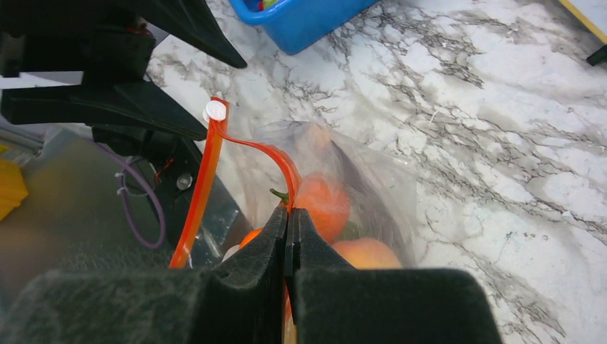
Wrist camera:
How far back from the lens is the spot at pixel <490, 200>? Measure in mm. Roughly is fine. Return JSON.
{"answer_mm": 382}

How much farther off is the spot at pixel <164, 72> than the spot at pixel <474, 67>? Measure in mm. Roughly is fine. Return JSON.
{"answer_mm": 199}

How much distance separates the camera from the spot at pixel <348, 126>? Measure in mm. Roughly is fine. Return JSON.
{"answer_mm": 472}

Is the spot at pixel <31, 126> farther from the camera than the spot at pixel <257, 194>? Return JSON.
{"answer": true}

